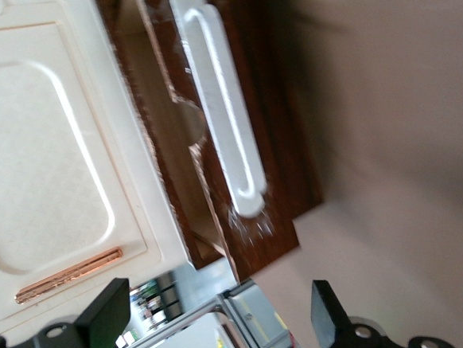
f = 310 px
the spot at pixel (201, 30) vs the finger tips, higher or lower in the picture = Higher.
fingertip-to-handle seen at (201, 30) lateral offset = 2.0 centimeters left.
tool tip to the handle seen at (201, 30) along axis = 11.8 centimeters.
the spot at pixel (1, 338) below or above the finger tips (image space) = Below.
